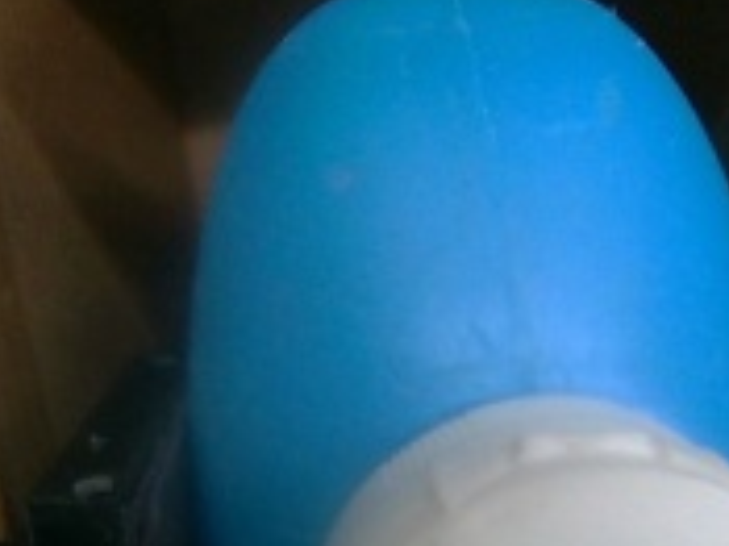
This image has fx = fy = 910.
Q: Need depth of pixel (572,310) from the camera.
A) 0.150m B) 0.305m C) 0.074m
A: C
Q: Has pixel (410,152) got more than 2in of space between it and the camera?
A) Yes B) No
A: A
